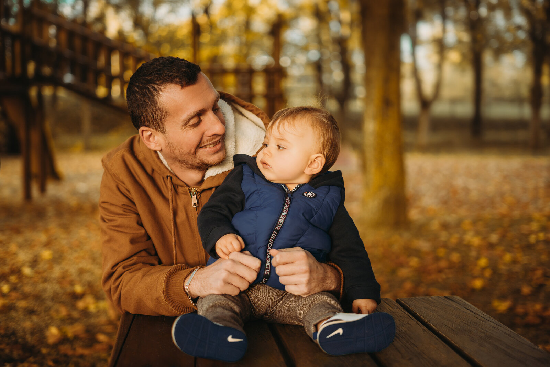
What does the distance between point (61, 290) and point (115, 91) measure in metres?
6.10

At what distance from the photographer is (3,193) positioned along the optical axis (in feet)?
30.8

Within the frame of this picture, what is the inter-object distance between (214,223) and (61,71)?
897 cm

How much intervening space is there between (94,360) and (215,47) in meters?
14.5

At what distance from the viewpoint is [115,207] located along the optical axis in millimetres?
2211

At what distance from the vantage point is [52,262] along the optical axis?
18.9ft

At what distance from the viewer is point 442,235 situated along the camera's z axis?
688cm

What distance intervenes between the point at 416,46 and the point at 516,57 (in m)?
11.2

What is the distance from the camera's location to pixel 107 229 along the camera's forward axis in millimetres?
2170

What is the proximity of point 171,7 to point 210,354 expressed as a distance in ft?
77.3

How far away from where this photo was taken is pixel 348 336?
1.53 metres

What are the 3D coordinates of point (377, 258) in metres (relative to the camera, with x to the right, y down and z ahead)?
(1.48, 1.09, 6.07)

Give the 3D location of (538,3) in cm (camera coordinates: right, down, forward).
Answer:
(914, -622, 1451)

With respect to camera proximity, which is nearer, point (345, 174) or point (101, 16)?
point (345, 174)

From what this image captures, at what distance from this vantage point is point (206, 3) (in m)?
14.2

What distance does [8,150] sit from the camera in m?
15.5

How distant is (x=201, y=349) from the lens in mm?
1437

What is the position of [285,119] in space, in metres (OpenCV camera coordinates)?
(0.05, -0.31, 2.07)

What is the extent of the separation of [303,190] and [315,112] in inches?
15.5

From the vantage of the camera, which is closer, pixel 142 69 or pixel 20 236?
pixel 142 69

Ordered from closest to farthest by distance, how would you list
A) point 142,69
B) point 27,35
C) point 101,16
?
point 142,69
point 27,35
point 101,16

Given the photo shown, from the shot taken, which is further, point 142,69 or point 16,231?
point 16,231

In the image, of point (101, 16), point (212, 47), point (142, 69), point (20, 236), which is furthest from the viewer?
point (101, 16)
